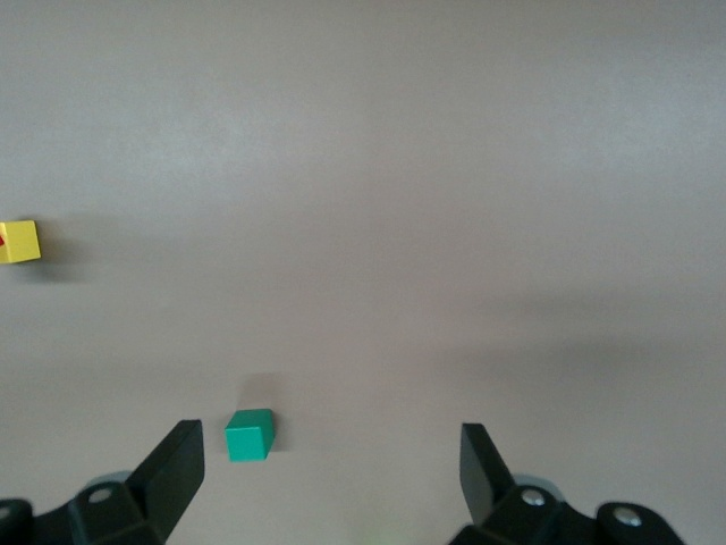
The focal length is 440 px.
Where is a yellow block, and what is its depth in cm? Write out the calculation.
Pixel: (19, 242)
Edge pixels: (20, 220), (20, 261)
Size in pixels = 261 − 220 = 41 px
Physical size ≈ 5.2 cm
Distance = focal length × physical size / size in pixels = 440 × 5.2 / 41 = 55.8 cm
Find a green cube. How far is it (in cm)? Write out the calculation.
Pixel: (250, 435)
Edge pixels: (250, 410), (250, 461)
Size in pixels = 461 − 410 = 51 px
Physical size ≈ 6.5 cm
Distance = focal length × physical size / size in pixels = 440 × 6.5 / 51 = 56.1 cm
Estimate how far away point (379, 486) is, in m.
0.63
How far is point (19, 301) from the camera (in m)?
0.59
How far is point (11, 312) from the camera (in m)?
0.60
